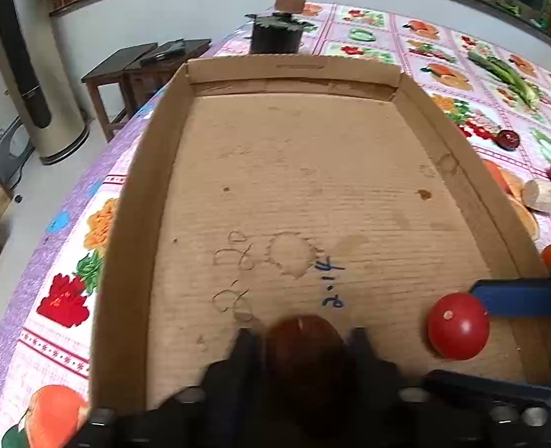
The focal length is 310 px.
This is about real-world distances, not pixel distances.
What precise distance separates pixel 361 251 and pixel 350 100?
0.575 feet

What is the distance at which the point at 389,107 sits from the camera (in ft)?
0.878

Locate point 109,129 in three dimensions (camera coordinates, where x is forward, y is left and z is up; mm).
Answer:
(1406, 879, 515)

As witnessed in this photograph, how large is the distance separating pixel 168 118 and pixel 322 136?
0.114 metres

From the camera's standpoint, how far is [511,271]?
136mm

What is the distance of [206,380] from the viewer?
84mm

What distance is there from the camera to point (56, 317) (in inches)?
5.23

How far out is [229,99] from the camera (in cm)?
26.1

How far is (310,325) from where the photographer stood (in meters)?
0.109

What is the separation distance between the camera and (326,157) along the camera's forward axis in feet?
0.682

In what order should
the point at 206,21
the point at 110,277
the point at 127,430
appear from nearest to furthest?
the point at 127,430, the point at 110,277, the point at 206,21

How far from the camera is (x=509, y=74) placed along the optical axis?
36.1 cm

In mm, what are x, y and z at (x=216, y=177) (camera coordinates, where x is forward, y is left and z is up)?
(192, 37, 30)

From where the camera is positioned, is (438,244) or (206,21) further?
(206,21)

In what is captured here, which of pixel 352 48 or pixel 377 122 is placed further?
pixel 352 48

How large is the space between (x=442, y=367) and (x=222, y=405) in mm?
104

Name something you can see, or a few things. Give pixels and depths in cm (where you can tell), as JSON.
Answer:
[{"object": "dark side table", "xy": [136, 67], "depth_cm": 110.7}, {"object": "dark round stand", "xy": [275, 32], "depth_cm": 28.4}, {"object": "tan spool", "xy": [289, 1], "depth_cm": 26.8}, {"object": "tall white air conditioner", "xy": [24, 55]}]

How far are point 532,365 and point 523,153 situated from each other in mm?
242
